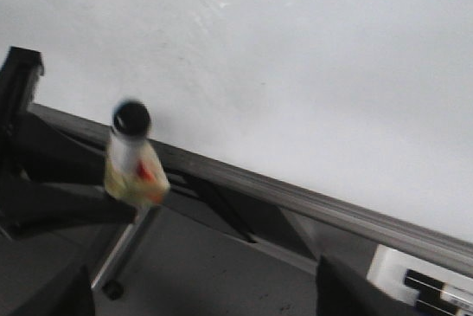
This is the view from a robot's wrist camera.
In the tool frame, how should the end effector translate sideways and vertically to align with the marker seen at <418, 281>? 7.6 inches to the right and 5.9 inches down
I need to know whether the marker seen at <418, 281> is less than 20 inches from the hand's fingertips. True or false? True
